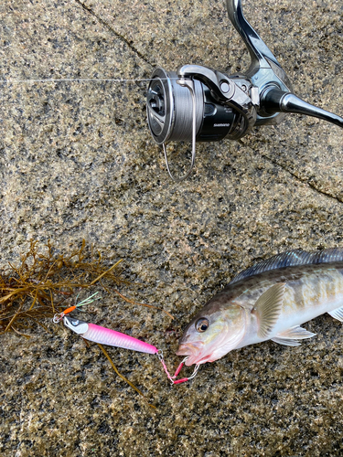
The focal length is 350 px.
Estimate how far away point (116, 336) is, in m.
0.246
